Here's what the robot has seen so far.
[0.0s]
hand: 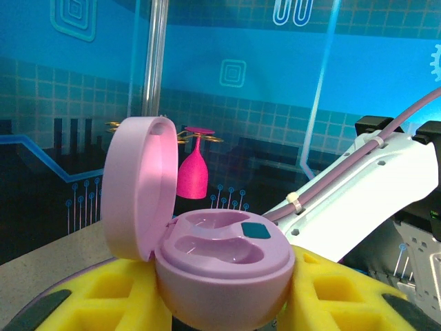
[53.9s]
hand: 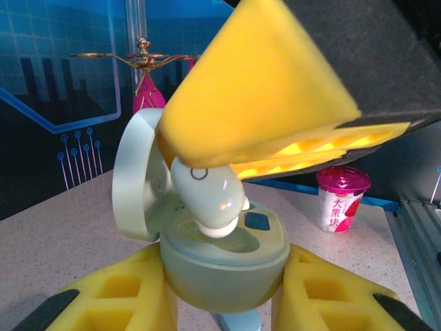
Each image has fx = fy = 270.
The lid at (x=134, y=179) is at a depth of 6 centimetres.
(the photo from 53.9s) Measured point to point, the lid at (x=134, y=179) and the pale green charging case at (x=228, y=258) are 3 centimetres apart.
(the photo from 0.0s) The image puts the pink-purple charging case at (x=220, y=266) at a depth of 6 centimetres.
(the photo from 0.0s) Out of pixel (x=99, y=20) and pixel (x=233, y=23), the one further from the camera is pixel (x=233, y=23).
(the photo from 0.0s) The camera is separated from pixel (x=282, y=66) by 73 centimetres.
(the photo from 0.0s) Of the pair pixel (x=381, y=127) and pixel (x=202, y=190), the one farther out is pixel (x=202, y=190).
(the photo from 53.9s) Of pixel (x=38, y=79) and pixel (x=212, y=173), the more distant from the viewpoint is pixel (x=38, y=79).
